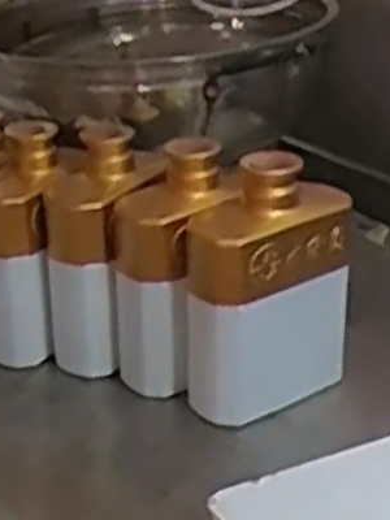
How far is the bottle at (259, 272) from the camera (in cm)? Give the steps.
Edge pixels: (255, 151), (255, 420)
True span ≈ 16.9 cm
Span in pixels = 420 - 151 = 269 px
Focal length ≈ 980 px
Depth = focal length × true span / span in pixels = 980 × 16.9 / 269 = 61.6 cm
